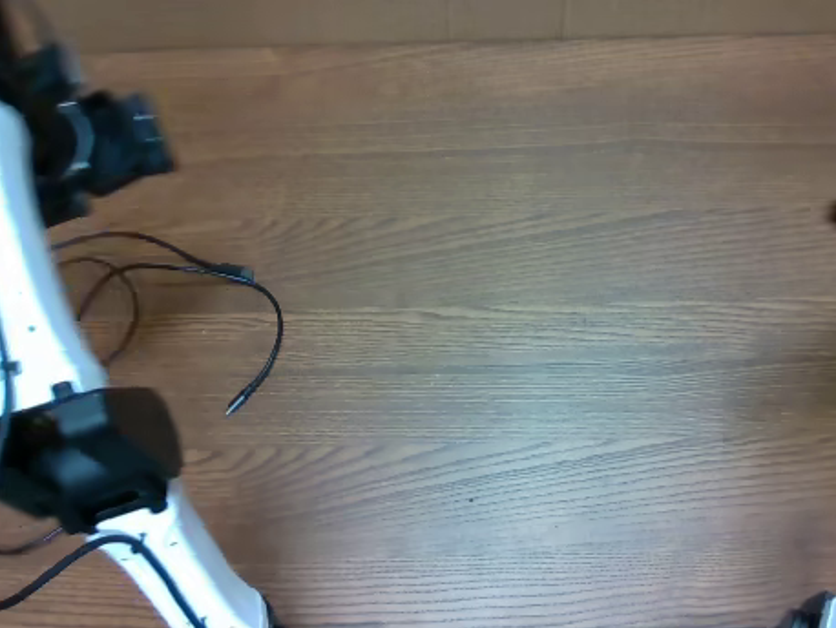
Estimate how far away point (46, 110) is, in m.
0.576
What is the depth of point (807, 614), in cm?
71.0
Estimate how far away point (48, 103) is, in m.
0.587
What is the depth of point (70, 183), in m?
0.629
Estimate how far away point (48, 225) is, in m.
0.666
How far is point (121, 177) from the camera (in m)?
0.646
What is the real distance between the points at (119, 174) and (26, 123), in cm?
9.3
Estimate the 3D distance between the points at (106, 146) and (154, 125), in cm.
4.1
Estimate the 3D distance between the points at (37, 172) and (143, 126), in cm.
9.3
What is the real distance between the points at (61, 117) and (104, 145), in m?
0.047
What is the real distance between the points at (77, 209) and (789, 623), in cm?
71.1
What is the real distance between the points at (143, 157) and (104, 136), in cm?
3.1
